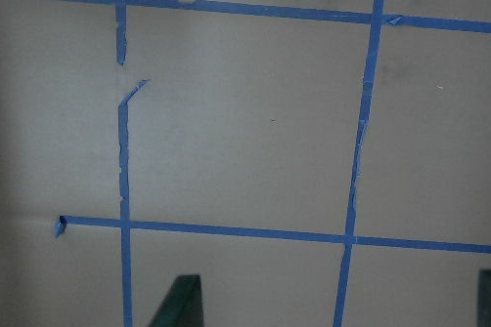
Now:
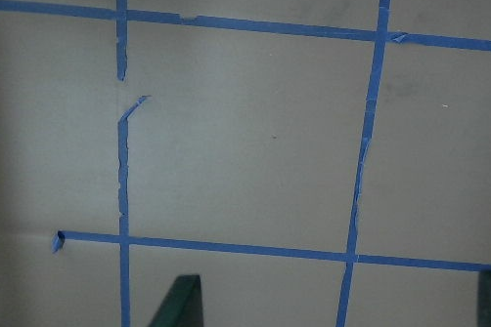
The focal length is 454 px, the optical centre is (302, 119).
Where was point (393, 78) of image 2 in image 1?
[389, 60]
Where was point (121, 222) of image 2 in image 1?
[122, 206]
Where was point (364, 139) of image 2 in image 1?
[361, 121]
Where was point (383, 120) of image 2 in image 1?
[380, 102]
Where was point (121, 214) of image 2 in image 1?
[122, 198]
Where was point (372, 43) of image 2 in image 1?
[368, 26]
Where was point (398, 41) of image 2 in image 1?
[393, 23]
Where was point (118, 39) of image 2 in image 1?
[118, 24]
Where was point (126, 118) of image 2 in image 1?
[126, 102]
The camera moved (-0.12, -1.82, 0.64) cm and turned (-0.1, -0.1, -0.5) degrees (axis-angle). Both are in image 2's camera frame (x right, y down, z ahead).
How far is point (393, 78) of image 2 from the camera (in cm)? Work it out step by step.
In image 1: (389, 60)
Lens distortion: small
Corrected for the turn = (389, 60) rotated by (0.1, 0.1, 0.5) degrees = (390, 60)
Shift in y = 60 - 78 = -18 px
Pixels from centre = 60 - 119 = -59 px
Depth = (focal length · move down - pixels from centre · move ahead) / shift = (454 · (-1.82) - (-59) · 0.64) / (-18) = (-826.28 - (-37.76)) / (-18) = -788.52 / (-18) = 43.8 cm
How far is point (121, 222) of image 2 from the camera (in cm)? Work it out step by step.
In image 1: (122, 206)
Lens distortion: small
Corrected for the turn = (122, 206) rotated by (0.1, 0.1, 0.5) degrees = (122, 204)
Shift in y = 204 - 222 = -18 px
Pixels from centre = 204 - 119 = 85 px
Depth = (focal length · move down - pixels from centre · move ahead) / shift = (454 · (-1.82) - 85 · 0.64) / (-18) = (-826.28 - 54.4) / (-18) = -880.68 / (-18) = 48.9 cm
